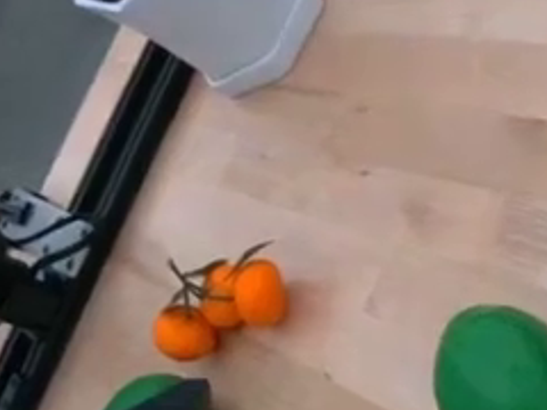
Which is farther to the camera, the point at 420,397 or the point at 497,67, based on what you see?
the point at 497,67

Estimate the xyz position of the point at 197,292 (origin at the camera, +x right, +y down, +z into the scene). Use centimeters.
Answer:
(-5.1, 6.1, 51.0)

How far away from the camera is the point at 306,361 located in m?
0.467

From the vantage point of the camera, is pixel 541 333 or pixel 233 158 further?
pixel 233 158

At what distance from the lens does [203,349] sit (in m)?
0.517

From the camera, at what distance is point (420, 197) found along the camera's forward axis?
1.492 ft

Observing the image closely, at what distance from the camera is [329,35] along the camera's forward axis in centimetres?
58.5

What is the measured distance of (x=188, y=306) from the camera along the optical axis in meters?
0.522

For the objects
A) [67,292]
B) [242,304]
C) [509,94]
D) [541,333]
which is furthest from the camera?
[67,292]

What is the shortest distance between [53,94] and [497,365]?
2971mm

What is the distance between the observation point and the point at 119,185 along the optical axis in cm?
68.3

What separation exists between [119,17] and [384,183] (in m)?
0.223

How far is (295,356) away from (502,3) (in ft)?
0.863

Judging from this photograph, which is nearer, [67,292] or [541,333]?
[541,333]

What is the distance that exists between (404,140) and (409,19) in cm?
9.8

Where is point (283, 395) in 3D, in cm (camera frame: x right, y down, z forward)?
(0.7, 12.3, 46.9)

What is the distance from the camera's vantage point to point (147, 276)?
631 mm

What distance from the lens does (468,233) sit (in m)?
0.418

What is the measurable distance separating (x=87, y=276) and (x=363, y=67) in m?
0.314

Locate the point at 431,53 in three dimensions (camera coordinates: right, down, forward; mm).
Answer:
(107, -101, 498)

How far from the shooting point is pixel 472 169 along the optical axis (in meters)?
0.435

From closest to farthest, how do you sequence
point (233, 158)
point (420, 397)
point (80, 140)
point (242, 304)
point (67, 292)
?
point (420, 397) → point (242, 304) → point (233, 158) → point (67, 292) → point (80, 140)

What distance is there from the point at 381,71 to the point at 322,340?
195 mm
